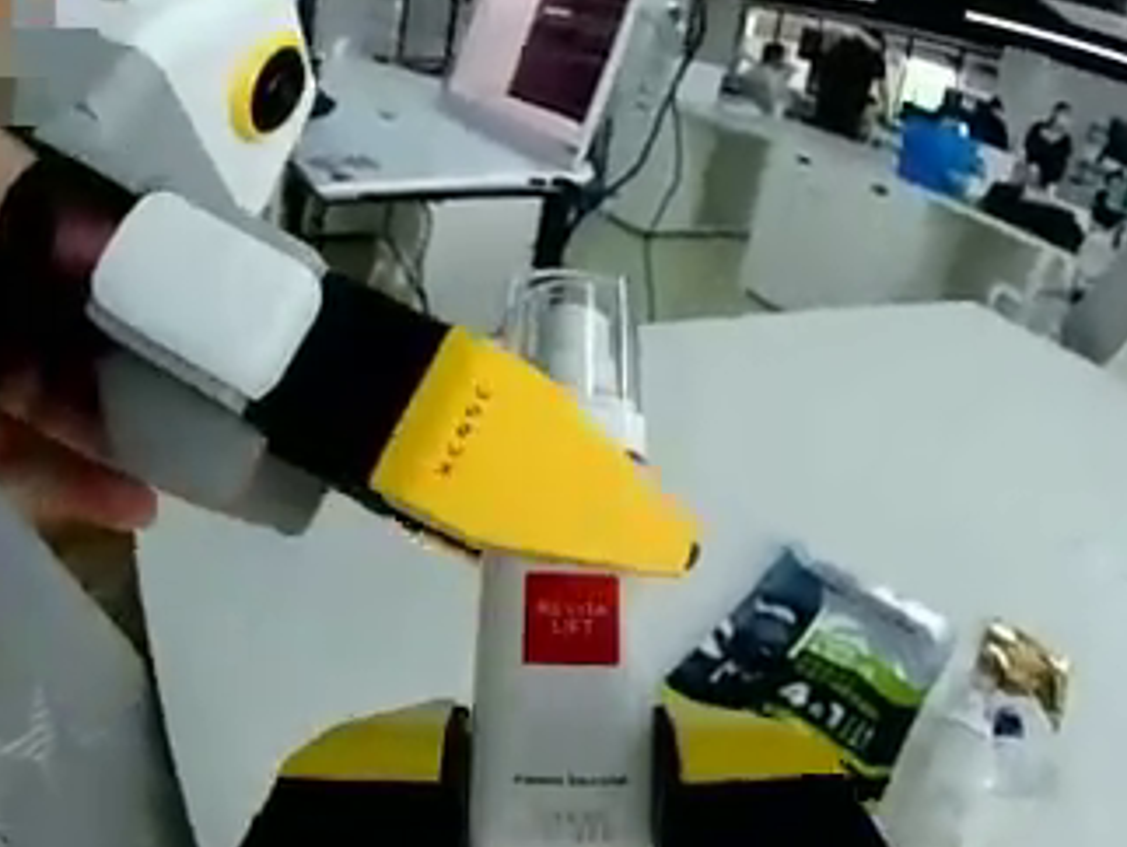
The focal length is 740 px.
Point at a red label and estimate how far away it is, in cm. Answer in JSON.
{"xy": [565, 607], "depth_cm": 11.2}
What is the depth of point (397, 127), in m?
0.771
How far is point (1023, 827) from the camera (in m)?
0.251
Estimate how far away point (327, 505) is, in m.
0.402
